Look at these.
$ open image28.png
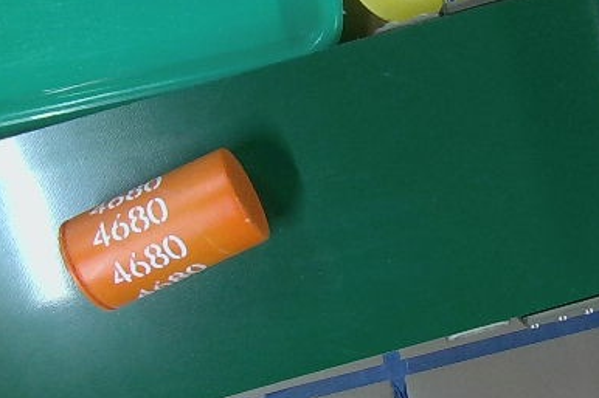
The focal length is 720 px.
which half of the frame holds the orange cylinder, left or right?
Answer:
Left
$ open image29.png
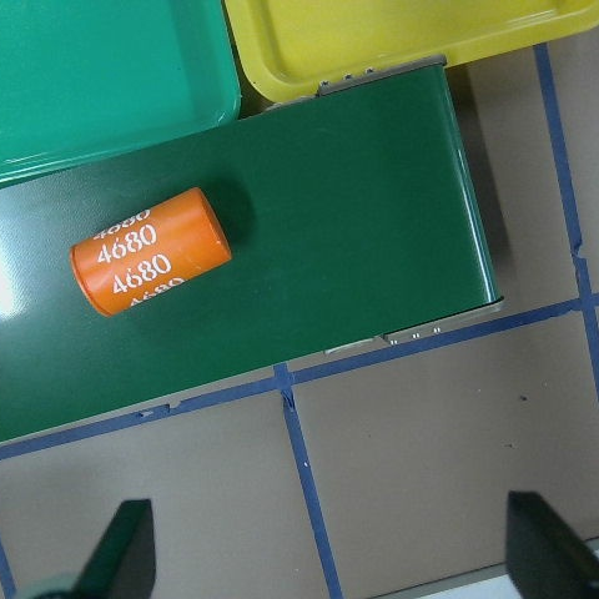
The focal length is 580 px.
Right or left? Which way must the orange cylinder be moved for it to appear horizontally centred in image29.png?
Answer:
Right
